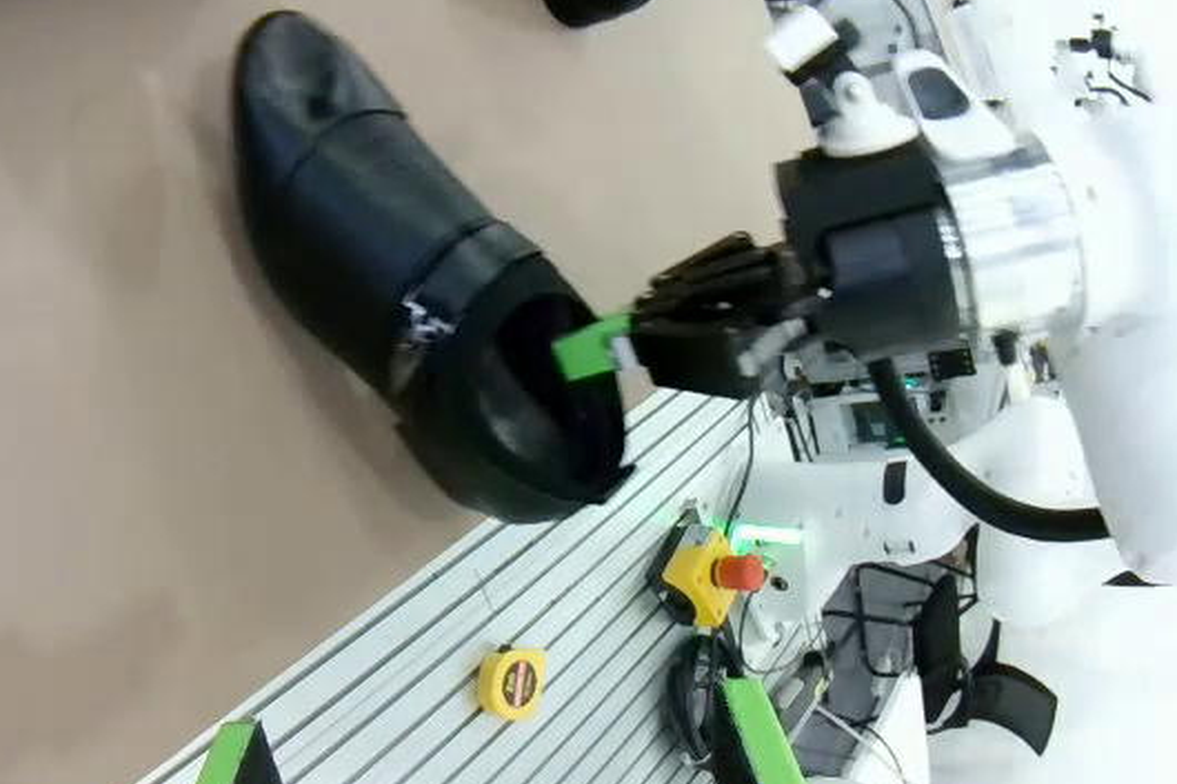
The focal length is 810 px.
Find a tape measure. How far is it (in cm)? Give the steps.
Pixel: (509, 680)
Endpoints: (510, 647), (510, 720)
Size in the image = 720 - 647 = 73 px
Actual size: about 6.1 cm
Distance from the camera = focal length * actual size / size in the image = 810 * 6.1 / 73 = 67.7 cm
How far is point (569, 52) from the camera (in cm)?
53.7
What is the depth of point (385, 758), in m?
0.583
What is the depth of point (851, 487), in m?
0.811
